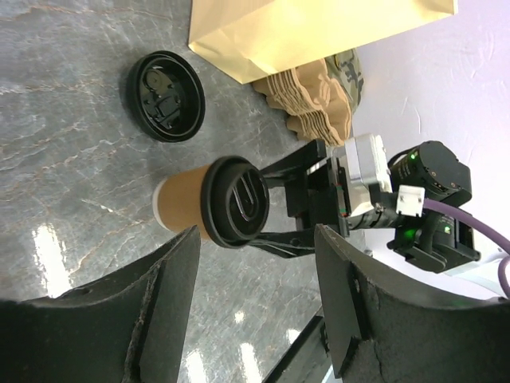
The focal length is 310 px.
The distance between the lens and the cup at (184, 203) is 286 mm.
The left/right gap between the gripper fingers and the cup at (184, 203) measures 67 mm left.
